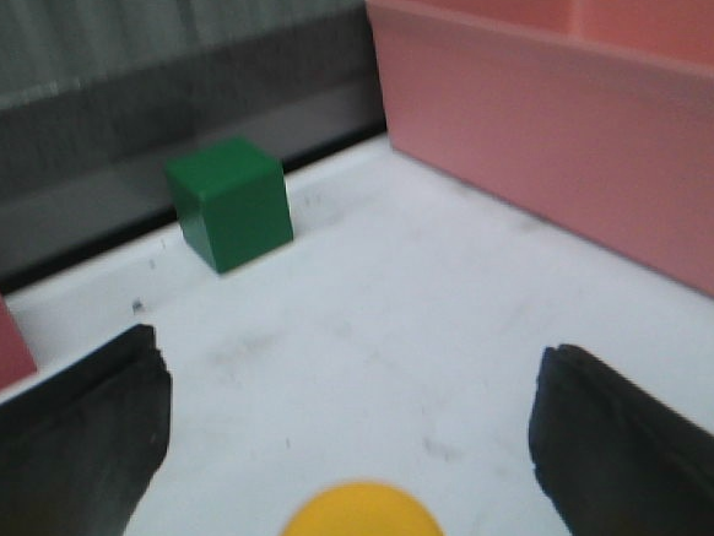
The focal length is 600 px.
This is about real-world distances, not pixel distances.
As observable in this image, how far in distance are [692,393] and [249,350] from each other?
0.186 meters

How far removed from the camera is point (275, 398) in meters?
0.256

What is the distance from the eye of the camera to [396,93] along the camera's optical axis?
0.384m

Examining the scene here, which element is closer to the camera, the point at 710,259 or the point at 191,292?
the point at 710,259

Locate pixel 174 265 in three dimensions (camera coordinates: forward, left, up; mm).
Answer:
(338, 102, 2)

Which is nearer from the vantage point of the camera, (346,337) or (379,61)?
(346,337)

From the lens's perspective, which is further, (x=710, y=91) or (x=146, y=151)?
(x=146, y=151)

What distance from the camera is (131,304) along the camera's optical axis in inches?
12.35

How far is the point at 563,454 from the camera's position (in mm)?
100

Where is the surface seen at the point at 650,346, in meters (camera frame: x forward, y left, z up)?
(0.261, -0.126, -0.034)

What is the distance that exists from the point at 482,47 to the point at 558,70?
0.156 feet

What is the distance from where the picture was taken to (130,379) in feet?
0.312

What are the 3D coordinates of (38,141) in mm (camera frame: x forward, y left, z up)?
(306, 161, 64)

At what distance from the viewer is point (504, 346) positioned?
26.8cm

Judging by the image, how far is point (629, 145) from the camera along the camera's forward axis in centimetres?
26.8

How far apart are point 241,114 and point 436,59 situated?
12.2cm

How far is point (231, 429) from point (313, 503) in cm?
11.5

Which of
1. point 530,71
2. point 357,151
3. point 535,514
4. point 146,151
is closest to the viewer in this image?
point 535,514

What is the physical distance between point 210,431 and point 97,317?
0.104m

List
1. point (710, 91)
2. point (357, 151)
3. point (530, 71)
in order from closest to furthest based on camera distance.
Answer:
point (710, 91) < point (530, 71) < point (357, 151)

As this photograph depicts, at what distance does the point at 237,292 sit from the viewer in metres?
0.315

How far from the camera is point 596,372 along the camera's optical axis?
0.094 m

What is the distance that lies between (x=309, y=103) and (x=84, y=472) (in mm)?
338
